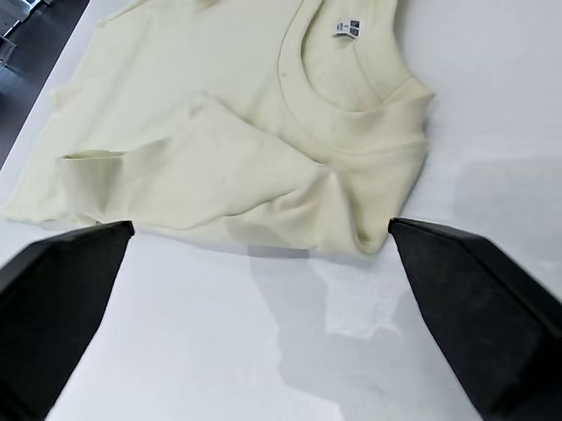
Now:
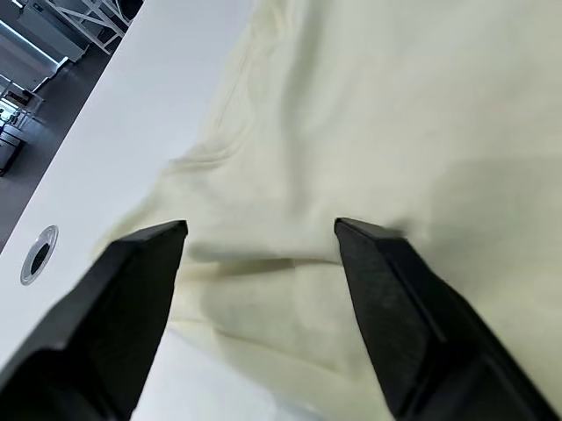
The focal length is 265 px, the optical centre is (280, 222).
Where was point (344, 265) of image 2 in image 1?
on the gripper
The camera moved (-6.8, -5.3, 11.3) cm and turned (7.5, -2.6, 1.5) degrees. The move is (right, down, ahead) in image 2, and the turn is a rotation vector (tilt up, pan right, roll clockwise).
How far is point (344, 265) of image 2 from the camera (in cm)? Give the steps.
In image 1: it moves with the camera, so can't triangulate
Estimated depth ≈ 8.6 cm
